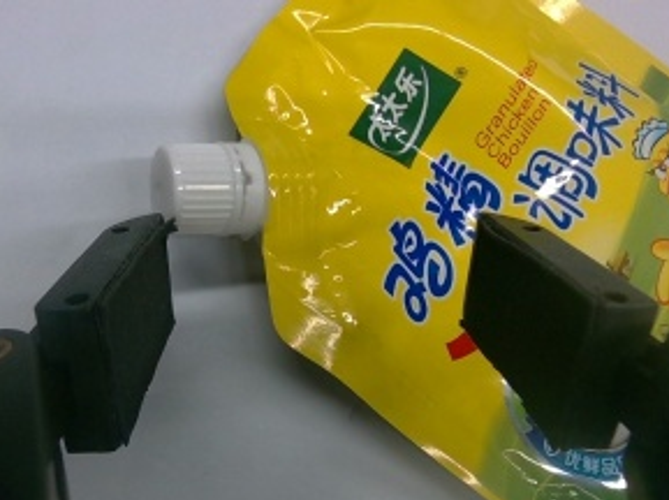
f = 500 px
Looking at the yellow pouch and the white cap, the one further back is the yellow pouch.
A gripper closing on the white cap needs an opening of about 2.5 cm.
